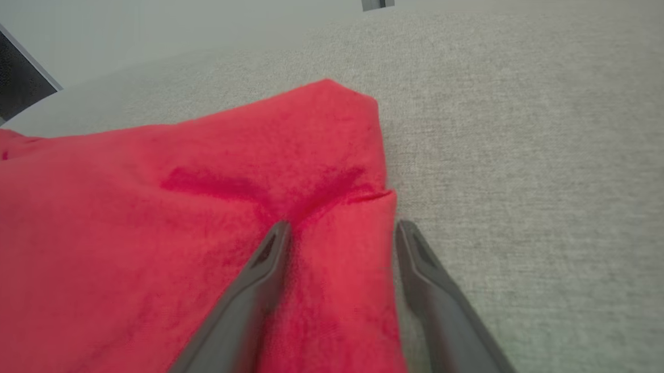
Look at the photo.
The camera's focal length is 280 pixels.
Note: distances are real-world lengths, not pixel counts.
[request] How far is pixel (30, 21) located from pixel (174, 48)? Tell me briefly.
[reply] The distance from pixel (30, 21) to pixel (174, 48) is 0.396 meters.
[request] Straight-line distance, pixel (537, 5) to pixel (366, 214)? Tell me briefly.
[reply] The estimated distance from pixel (366, 214) to pixel (537, 5) is 0.199 meters.
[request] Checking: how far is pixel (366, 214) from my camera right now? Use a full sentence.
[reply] From the look of it, pixel (366, 214) is 0.099 meters from the camera.
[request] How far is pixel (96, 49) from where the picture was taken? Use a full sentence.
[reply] Seen from the camera, pixel (96, 49) lies at a depth of 0.747 meters.
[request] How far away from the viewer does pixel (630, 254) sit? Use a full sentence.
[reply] In this image, the depth of pixel (630, 254) is roughly 0.072 meters.
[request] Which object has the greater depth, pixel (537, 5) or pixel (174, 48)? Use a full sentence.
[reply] Between pixel (537, 5) and pixel (174, 48), the more distant from the lens is pixel (174, 48).
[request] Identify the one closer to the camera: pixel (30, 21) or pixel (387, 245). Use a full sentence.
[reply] Between pixel (387, 245) and pixel (30, 21), the nearer to the camera turns out to be pixel (387, 245).
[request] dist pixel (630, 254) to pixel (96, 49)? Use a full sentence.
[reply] Pixel (96, 49) lies at a distance from pixel (630, 254) of about 1.046 meters.
